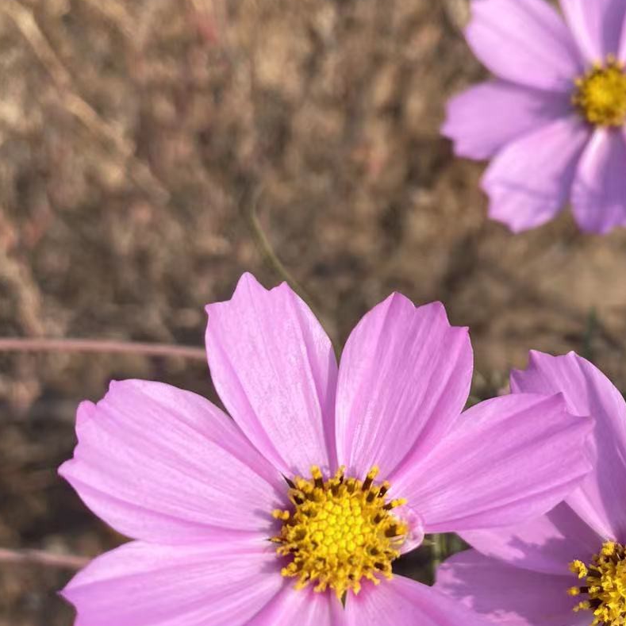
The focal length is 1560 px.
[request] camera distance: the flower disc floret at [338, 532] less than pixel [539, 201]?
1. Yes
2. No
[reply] 1
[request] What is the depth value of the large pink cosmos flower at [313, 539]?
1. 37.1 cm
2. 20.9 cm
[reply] 2
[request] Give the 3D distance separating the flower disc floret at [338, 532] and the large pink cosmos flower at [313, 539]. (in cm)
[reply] 0.4 cm
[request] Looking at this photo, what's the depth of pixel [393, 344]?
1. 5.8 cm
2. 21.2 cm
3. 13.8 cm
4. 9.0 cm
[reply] 2
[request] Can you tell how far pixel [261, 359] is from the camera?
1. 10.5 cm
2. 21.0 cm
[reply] 2
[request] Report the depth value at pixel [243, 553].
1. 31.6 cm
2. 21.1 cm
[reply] 2
